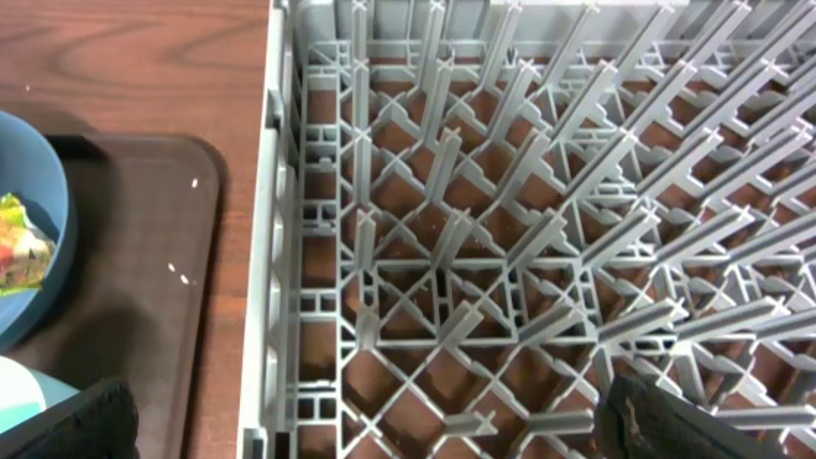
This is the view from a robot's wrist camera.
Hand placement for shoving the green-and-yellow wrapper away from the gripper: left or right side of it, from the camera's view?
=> right
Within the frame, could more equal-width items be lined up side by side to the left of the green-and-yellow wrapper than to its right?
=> no
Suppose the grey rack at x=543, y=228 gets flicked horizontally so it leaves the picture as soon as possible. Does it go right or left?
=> right
